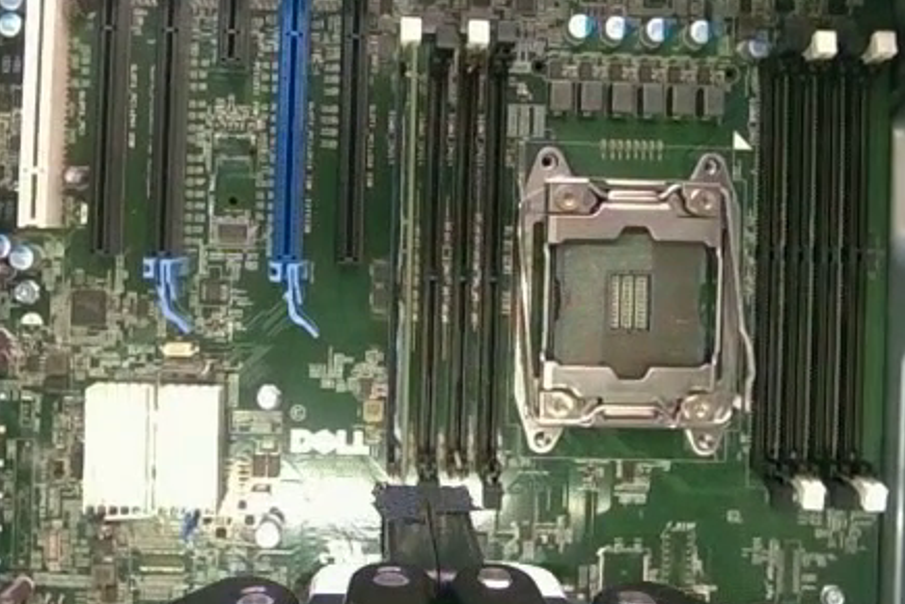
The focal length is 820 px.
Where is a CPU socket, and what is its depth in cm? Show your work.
Pixel: (632, 339)
Edges: (633, 425), (636, 180)
Span in the image = √((636 - 633)² + (425 - 180)²) = 245 px
Real span ≈ 8.2 cm
Distance = focal length × real span / span in the image = 820 × 8.2 / 245 = 27.4 cm
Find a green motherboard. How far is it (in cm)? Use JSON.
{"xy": [472, 52], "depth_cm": 26.6}
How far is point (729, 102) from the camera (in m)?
0.28
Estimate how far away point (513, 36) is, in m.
0.26
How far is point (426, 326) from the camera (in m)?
0.28
